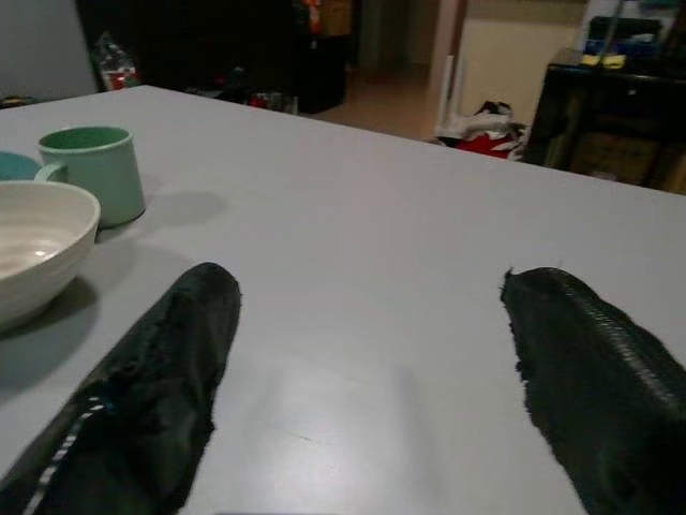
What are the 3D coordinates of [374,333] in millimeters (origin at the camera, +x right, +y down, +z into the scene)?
(22, 56, 305)

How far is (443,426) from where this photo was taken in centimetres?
24.4

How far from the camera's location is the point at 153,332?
6.9 cm

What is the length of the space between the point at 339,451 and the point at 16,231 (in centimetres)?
29.8

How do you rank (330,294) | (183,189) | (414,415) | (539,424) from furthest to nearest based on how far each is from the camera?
(183,189)
(330,294)
(414,415)
(539,424)

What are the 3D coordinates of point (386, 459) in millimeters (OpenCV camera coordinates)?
(23, 108, 228)

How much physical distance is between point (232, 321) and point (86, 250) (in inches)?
9.38

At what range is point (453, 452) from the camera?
232mm

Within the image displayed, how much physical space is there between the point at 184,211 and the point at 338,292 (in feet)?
0.66

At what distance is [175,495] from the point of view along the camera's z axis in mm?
68

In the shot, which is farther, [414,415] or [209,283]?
[414,415]

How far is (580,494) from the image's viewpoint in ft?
0.24

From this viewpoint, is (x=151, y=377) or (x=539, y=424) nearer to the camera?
(x=151, y=377)

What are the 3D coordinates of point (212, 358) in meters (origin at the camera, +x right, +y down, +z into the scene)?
(-0.025, 0.020, 0.084)

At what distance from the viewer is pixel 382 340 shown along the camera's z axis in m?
0.30

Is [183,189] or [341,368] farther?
[183,189]

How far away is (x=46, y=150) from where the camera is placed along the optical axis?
0.36 m

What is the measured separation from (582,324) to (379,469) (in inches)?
7.13

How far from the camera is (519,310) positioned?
0.10 m

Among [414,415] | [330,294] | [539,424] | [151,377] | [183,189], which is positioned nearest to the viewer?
[151,377]

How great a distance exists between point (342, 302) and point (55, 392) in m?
0.19

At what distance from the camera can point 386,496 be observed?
21.2cm

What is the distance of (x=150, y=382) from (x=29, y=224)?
0.35m
